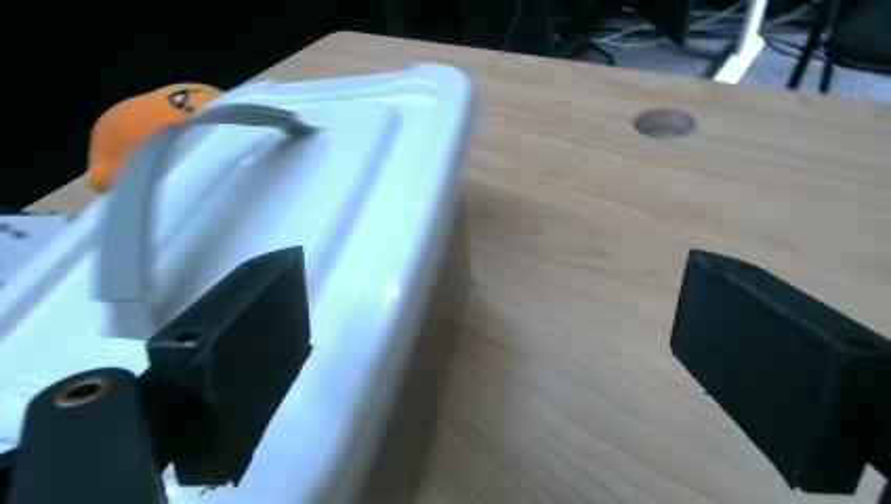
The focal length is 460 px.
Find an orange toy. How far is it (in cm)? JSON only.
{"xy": [162, 108], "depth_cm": 41.9}
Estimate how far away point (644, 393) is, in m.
0.233
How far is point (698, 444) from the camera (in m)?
0.212
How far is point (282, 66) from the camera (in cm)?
66.5
